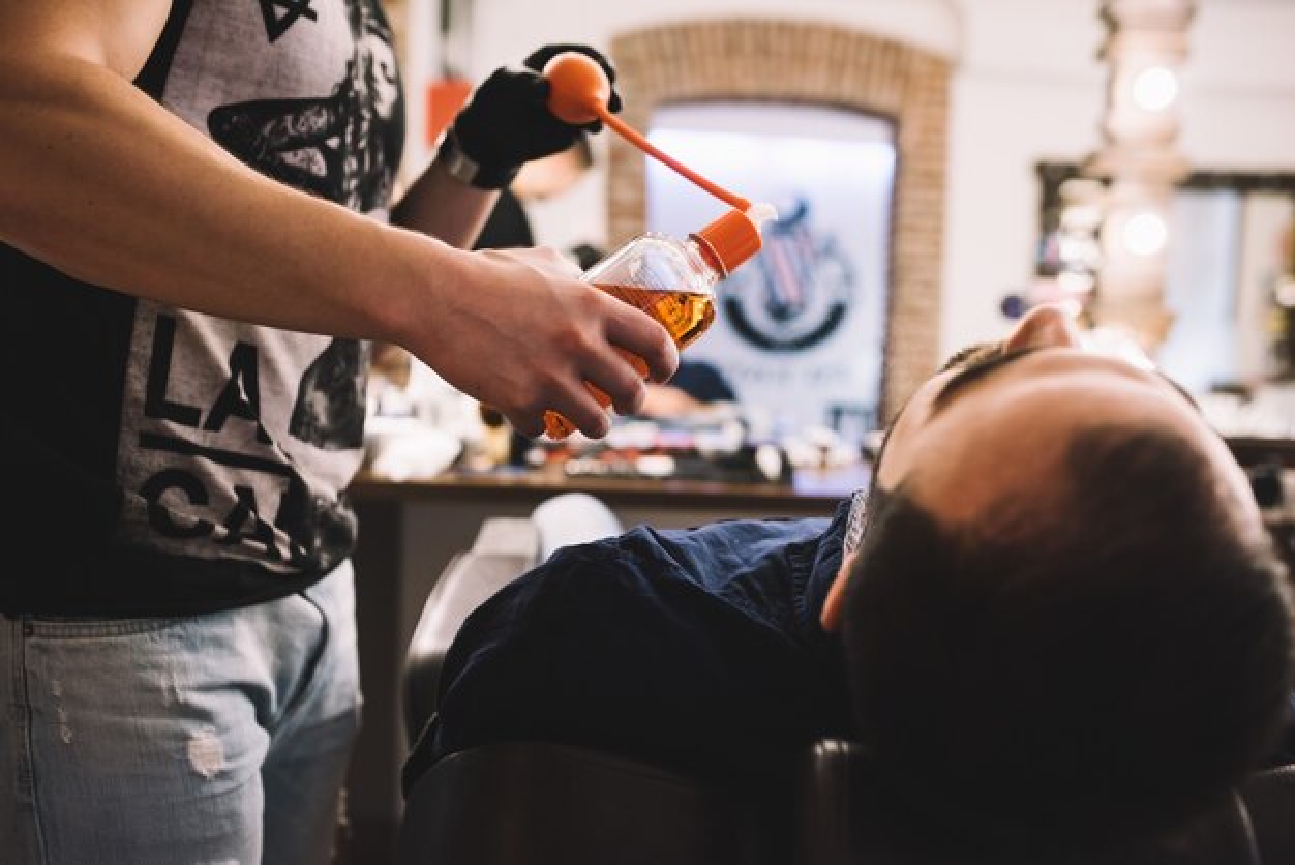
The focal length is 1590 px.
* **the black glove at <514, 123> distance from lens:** 1.078 meters
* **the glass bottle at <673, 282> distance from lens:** 0.899 meters
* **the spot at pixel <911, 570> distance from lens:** 0.710 meters
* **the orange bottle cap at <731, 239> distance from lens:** 0.917 meters
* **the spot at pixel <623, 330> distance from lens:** 0.800 meters
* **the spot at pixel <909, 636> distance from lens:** 0.708 meters
